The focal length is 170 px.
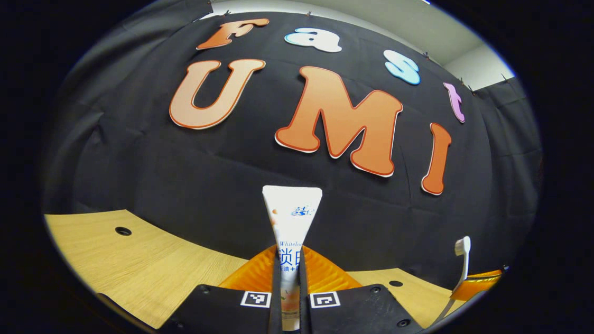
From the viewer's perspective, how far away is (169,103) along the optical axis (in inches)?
20.27

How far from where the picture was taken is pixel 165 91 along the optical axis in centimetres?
52.4

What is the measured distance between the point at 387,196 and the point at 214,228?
59.6cm

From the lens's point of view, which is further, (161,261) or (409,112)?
(409,112)

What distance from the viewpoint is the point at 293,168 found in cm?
51.2

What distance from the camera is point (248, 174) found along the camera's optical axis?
19.78 inches

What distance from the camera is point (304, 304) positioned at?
0.055m

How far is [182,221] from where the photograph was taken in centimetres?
48.0

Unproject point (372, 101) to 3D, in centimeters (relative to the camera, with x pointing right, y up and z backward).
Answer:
(27.3, 27.8, -55.4)

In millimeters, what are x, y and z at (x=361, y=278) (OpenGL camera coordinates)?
(248, -464, -484)

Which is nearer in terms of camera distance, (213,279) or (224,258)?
(213,279)

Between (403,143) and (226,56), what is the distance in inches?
32.38

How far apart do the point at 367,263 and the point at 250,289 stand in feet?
2.160

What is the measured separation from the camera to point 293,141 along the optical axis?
1.669 feet

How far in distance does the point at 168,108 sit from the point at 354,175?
0.746 metres

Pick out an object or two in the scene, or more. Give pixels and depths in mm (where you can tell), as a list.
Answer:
- white toothpaste tube (291, 219): 118 mm
- toothbrush (464, 248)

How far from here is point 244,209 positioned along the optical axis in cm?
49.7
